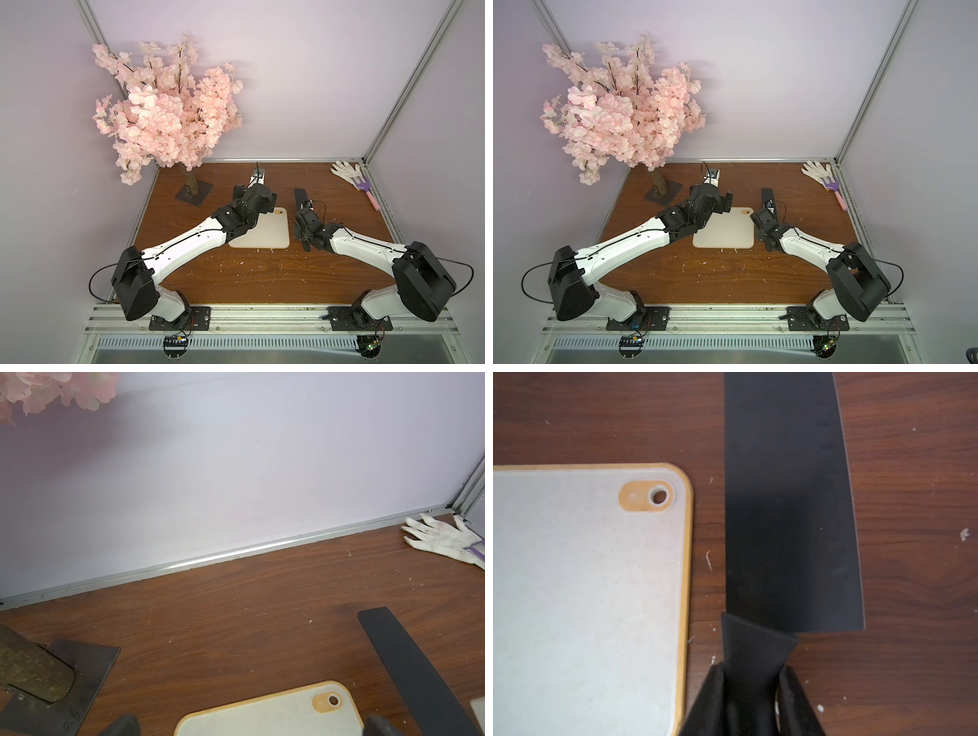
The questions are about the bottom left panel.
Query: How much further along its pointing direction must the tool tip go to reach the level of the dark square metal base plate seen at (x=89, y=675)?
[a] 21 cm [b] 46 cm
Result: a
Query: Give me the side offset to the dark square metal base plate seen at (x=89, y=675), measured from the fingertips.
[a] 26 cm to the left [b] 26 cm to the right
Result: a
